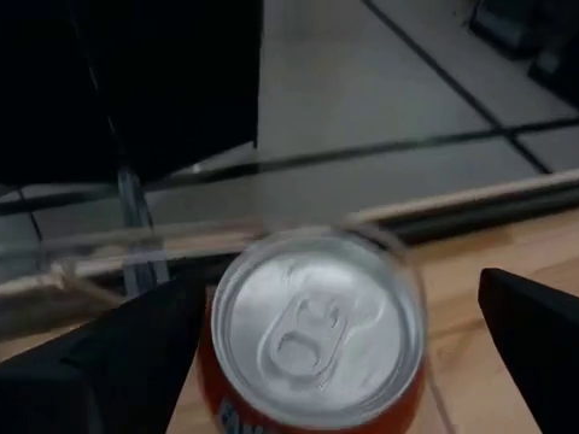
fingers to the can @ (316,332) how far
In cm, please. Approx. 1.5 centimetres
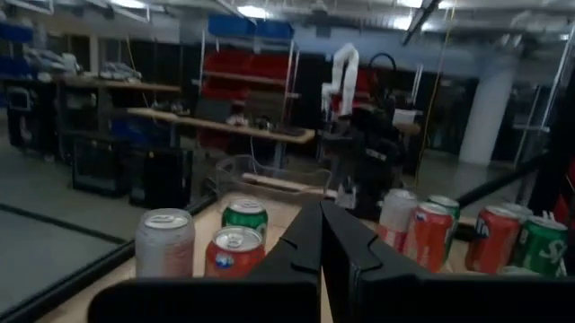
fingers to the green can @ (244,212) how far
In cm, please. Approx. 28.9 centimetres
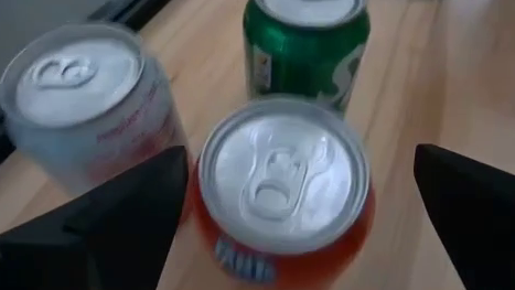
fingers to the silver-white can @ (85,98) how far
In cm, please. Approx. 8.0 centimetres
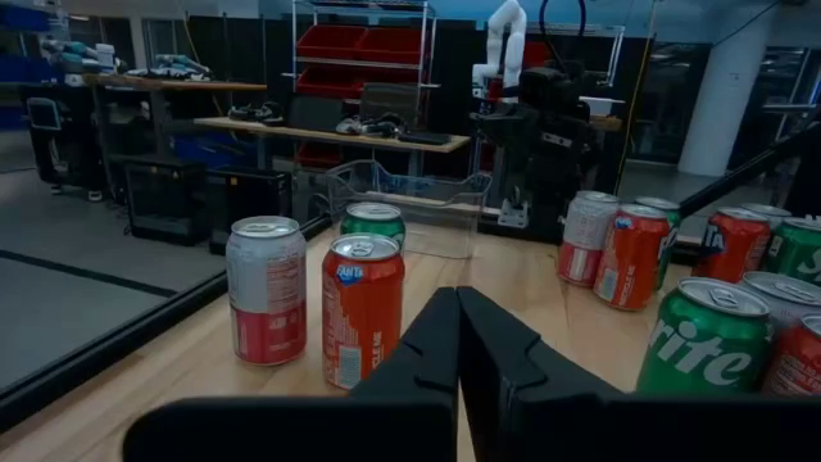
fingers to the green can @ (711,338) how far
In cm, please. Approx. 24.6 centimetres
